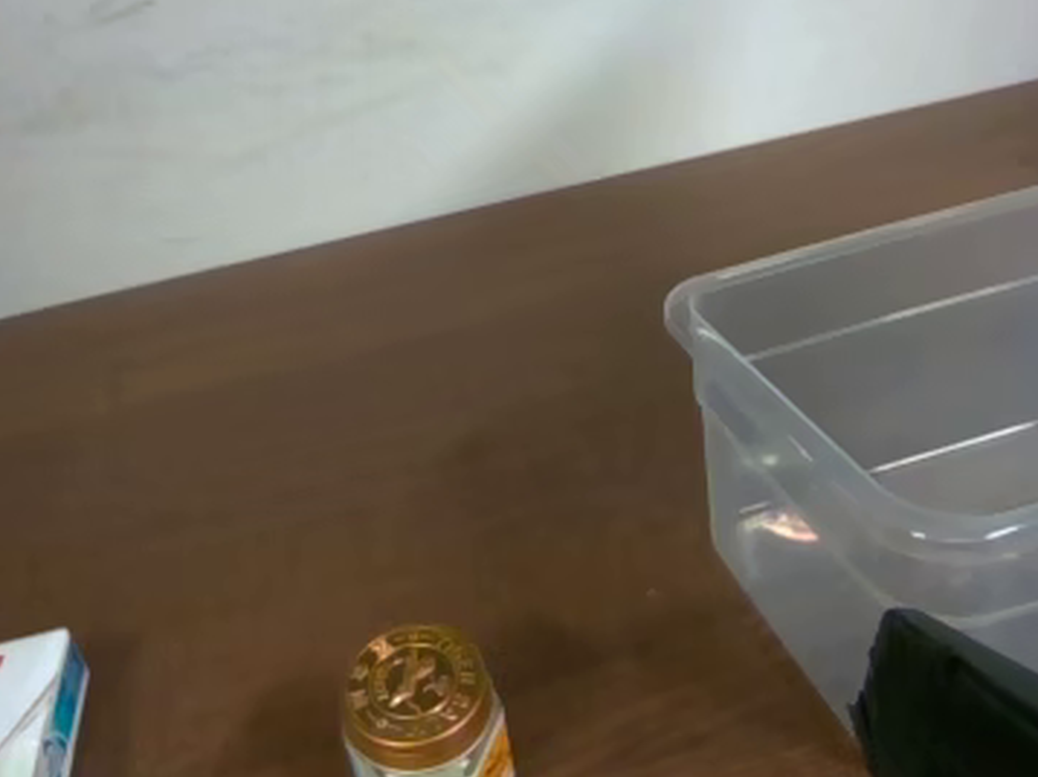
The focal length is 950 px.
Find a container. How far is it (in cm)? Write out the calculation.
Location: (424, 711)
Endpoints: (350, 752), (504, 724)
Apparent size = √((504 - 350)² + (752 - 724)²) = 157 px
Actual size ≈ 4.0 cm
Distance from the camera = focal length × actual size / apparent size = 950 × 4.0 / 157 = 24.2 cm
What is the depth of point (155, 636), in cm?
34.4
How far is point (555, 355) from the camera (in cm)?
46.3
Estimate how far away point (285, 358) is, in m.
0.505
